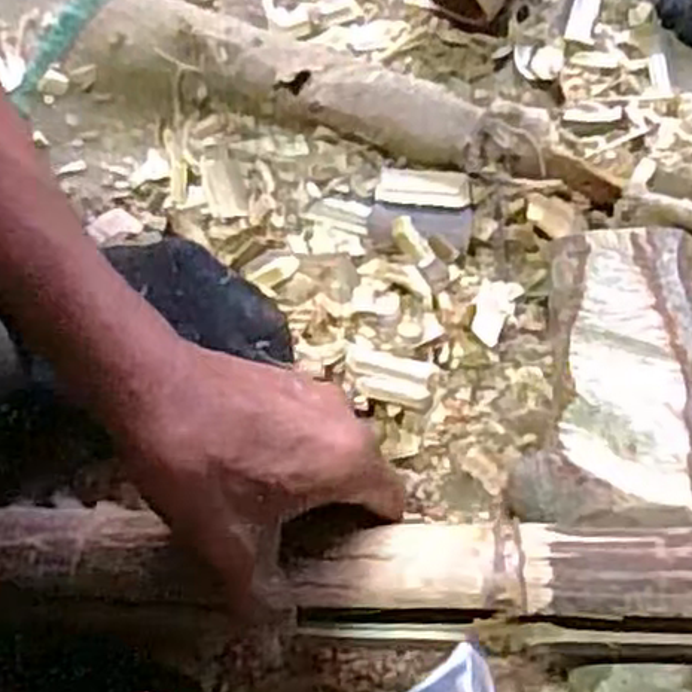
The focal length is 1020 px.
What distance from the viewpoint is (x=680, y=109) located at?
1.773 feet

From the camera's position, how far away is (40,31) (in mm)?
577

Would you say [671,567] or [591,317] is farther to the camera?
[591,317]

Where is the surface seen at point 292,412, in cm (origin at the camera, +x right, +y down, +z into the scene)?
(-2.1, 2.7, 41.6)

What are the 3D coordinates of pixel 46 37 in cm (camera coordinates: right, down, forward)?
(-16.3, -17.0, 57.1)

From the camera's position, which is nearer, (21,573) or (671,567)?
(671,567)

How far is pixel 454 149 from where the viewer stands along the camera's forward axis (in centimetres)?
53.1

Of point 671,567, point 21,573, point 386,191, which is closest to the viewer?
point 671,567

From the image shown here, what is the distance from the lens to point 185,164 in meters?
0.563

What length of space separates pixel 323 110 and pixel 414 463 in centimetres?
19.1

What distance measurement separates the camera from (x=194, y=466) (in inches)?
15.41

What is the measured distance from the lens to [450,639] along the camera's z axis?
0.440 m

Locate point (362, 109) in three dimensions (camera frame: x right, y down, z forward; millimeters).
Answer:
(9, -124, 535)

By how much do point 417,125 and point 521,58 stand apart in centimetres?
7.5

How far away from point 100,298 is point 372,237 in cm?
20.0

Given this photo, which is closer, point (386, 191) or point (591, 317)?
point (591, 317)

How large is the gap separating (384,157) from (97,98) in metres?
0.162

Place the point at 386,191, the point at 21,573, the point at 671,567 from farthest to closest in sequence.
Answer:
the point at 386,191 > the point at 21,573 > the point at 671,567

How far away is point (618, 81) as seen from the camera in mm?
548

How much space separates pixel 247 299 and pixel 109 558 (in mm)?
142

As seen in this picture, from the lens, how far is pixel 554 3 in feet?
1.848

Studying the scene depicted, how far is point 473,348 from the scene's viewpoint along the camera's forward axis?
52.7cm

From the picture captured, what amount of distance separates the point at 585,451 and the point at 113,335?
0.227 meters
